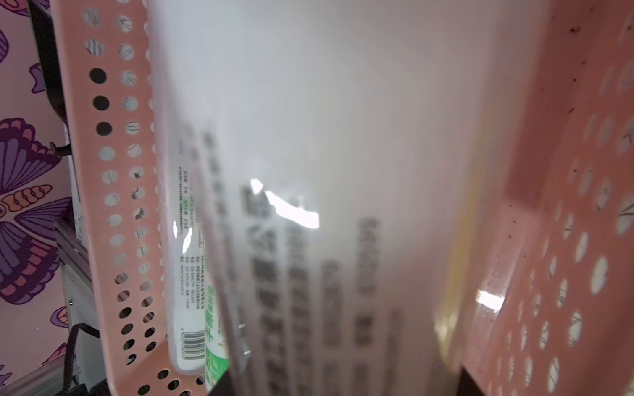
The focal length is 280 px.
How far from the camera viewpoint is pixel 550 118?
0.357 ft

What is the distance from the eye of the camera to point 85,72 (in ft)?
0.56

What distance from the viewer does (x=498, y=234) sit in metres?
0.13

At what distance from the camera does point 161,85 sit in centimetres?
18.2

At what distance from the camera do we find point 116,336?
0.24 m

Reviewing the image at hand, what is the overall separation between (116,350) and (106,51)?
0.662ft

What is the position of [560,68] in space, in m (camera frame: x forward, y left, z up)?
(0.104, -0.100, 0.049)

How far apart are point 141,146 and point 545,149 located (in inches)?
9.30

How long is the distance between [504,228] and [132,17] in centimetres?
23.7

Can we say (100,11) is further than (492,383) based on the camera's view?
Yes

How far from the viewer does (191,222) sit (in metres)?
0.20

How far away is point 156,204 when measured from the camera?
0.23 metres

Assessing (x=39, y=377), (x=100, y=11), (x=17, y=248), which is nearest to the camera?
(x=100, y=11)

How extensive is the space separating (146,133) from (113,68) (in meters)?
0.04

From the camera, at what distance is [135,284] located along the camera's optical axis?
0.769ft

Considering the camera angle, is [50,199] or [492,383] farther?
[50,199]

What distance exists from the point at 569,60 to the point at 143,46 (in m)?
0.23

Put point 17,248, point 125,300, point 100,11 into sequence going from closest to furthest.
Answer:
point 100,11 < point 125,300 < point 17,248

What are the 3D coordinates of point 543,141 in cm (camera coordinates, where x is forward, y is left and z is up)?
(11.2, -9.8, 2.3)

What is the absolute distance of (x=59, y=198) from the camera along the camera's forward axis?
1.689 feet

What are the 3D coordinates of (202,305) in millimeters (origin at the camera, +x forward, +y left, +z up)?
(230, 85, -75)

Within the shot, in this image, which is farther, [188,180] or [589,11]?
[188,180]

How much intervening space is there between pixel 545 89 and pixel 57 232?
681 millimetres
